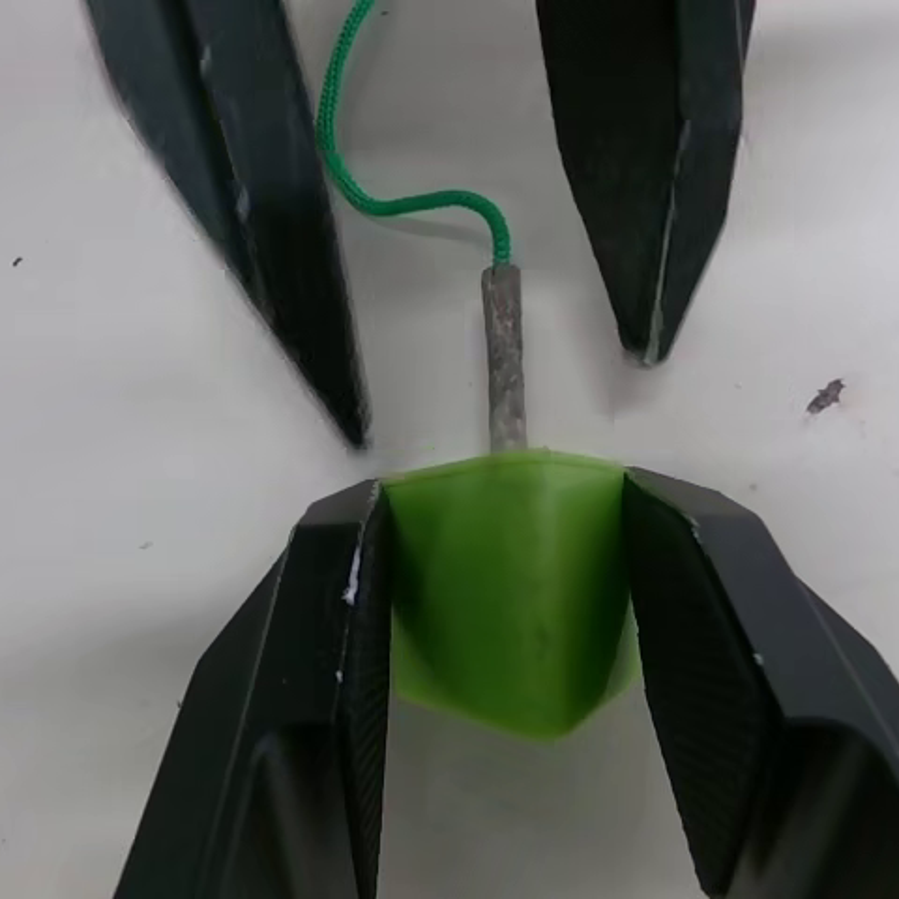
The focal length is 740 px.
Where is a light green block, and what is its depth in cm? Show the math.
Position in the image: (510, 590)
Edge pixels: (501, 454), (520, 734)
Size in pixels = √((520 - 501)² + (734 - 454)²) = 281 px
Physical size ≈ 3.1 cm
Depth = focal length × physical size / size in pixels = 740 × 3.1 / 281 = 8.2 cm
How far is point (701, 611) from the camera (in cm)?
6.8
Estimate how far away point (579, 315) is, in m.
0.111
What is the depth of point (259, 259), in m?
0.069
